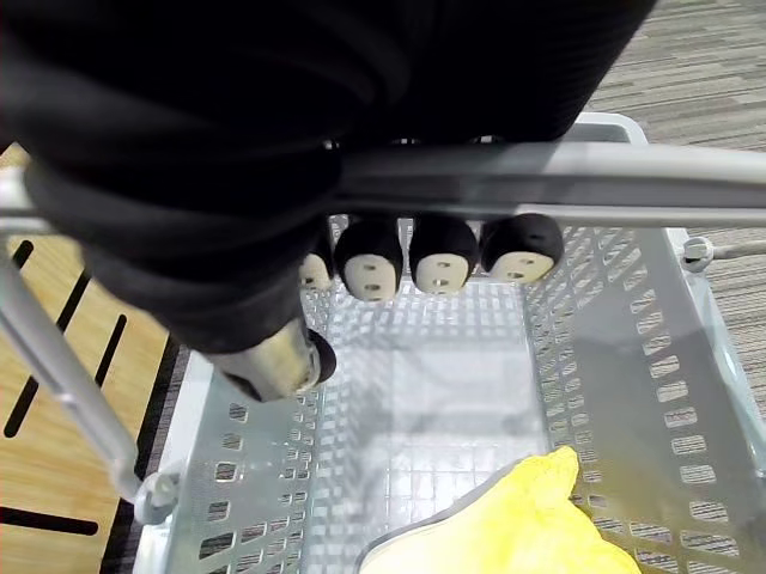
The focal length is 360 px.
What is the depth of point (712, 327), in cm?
17.3
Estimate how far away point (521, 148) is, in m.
0.073
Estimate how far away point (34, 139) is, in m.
0.045
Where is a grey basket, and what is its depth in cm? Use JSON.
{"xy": [607, 359], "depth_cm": 24.5}
